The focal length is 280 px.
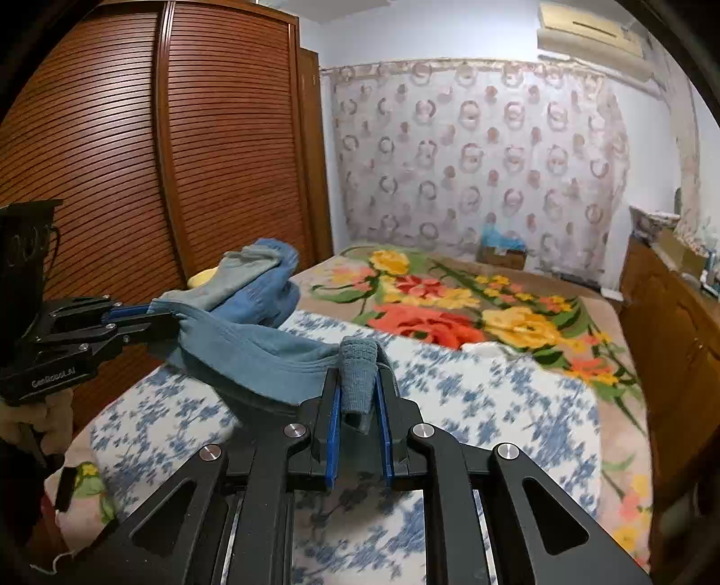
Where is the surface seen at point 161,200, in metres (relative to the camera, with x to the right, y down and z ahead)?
(-0.643, -0.361, 0.718)

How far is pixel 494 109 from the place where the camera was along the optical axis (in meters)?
1.362

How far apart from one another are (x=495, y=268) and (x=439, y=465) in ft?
4.661

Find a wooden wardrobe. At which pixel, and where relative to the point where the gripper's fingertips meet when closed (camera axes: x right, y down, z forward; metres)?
(158, 149), offset (-0.639, -0.554, 0.499)

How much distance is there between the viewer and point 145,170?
62.8 centimetres

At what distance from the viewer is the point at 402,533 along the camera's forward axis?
0.190 meters

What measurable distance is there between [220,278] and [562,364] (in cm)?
92.5

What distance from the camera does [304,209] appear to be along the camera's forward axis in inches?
52.50

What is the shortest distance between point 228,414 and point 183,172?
0.839 metres

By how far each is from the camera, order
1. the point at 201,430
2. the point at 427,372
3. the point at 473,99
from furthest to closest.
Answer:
the point at 473,99 > the point at 427,372 > the point at 201,430

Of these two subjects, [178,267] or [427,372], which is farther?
[178,267]

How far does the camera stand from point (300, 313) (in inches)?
20.71

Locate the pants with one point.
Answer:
(266, 356)

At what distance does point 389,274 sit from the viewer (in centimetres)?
124.8

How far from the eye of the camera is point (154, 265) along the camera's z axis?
759 millimetres

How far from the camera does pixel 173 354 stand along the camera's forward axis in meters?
0.161

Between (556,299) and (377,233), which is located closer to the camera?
(556,299)

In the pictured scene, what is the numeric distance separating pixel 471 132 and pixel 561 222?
2.858 ft

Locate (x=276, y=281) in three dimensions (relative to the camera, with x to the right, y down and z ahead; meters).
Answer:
(-0.129, -0.046, 0.443)
